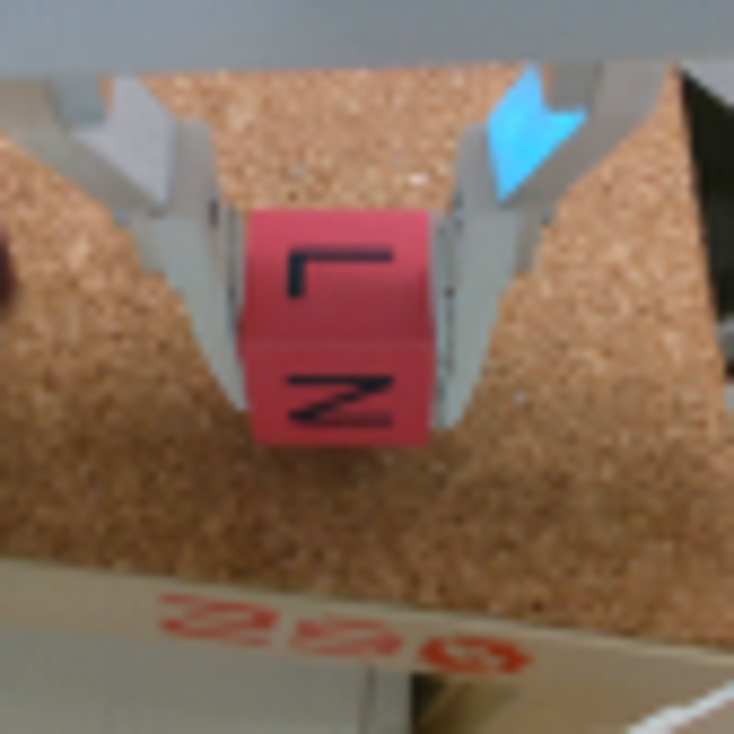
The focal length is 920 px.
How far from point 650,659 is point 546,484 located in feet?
0.136

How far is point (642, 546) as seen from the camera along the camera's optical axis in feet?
0.649

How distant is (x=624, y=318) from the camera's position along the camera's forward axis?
232 mm

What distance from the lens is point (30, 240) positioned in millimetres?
215

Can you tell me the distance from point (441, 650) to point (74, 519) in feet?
0.270

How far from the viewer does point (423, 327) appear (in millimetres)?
185

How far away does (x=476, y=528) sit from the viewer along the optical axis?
0.194 m

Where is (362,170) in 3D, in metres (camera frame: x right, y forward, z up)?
(-0.004, 0.245, 0.053)

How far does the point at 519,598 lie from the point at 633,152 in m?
0.142

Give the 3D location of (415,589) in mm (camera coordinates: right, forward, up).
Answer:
(8, 185, -45)

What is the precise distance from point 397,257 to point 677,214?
0.337ft

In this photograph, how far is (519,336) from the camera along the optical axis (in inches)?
8.80

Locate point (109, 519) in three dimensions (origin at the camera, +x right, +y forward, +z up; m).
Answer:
(-0.053, 0.182, -0.030)

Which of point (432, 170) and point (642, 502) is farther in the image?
point (432, 170)

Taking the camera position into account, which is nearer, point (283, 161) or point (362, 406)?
point (362, 406)

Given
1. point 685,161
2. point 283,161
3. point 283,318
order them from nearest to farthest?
point 283,318 < point 283,161 < point 685,161

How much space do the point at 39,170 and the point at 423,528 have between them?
5.05 inches

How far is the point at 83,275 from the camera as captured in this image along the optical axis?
21.2 cm

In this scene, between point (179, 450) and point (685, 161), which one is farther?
point (685, 161)

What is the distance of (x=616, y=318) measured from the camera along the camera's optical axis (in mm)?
231

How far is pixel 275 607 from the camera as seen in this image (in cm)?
18.6

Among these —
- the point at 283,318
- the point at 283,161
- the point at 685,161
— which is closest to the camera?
the point at 283,318

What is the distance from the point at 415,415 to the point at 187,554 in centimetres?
5.9
